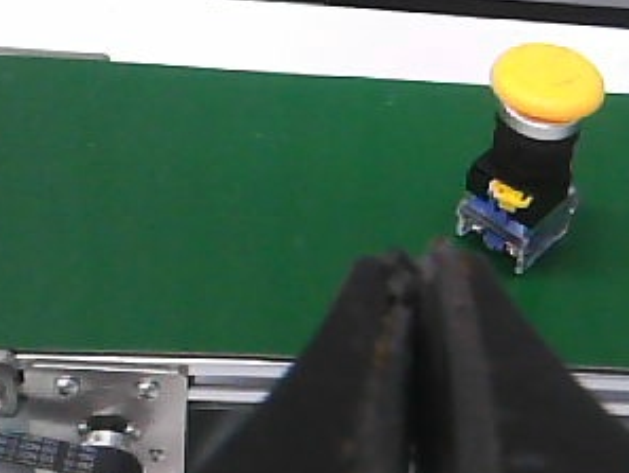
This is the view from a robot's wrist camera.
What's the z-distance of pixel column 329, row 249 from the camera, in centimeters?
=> 37.4 cm
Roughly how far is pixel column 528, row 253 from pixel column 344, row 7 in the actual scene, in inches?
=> 11.6 in
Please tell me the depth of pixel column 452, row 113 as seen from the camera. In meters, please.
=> 0.430 m
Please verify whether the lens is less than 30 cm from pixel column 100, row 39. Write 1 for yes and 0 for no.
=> 0
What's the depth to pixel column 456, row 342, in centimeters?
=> 9.6 cm
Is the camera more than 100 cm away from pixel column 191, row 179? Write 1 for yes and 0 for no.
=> 0
